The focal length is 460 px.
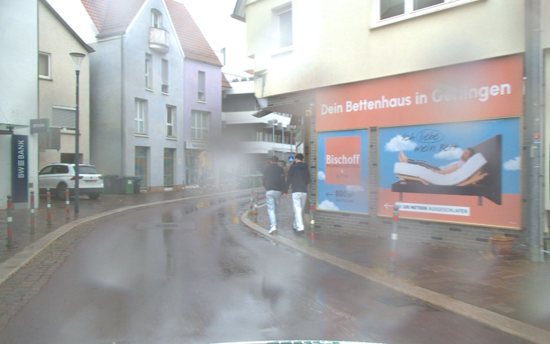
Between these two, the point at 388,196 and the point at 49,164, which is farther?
the point at 49,164

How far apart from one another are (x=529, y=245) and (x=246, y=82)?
50.9 meters

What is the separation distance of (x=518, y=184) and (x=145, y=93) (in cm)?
2529

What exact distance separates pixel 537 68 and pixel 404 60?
2.73 metres

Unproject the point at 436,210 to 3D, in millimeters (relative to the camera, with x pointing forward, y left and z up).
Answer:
(9030, -3072, -766)

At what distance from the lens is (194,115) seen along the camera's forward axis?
115 feet

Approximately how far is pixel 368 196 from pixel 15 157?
12207 millimetres

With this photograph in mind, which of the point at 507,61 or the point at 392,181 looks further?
the point at 392,181

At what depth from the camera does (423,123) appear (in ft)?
30.2

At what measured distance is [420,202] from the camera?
9.27 metres

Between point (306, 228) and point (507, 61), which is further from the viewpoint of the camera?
point (306, 228)

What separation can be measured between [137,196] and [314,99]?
1552 centimetres

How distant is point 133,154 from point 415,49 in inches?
880

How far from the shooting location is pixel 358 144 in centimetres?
1041

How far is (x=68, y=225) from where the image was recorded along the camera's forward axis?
472 inches

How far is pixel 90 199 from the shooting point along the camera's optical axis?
70.3ft

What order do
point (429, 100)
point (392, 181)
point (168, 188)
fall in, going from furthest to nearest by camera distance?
1. point (168, 188)
2. point (392, 181)
3. point (429, 100)

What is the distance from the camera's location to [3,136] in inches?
609

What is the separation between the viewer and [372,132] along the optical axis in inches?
397

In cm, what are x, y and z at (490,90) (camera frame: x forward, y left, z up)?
(821, -375, 134)

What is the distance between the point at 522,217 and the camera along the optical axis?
787 cm

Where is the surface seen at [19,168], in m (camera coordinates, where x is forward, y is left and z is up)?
(15.73, 8.83, 0.03)

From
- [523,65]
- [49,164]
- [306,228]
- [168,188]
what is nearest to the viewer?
[523,65]
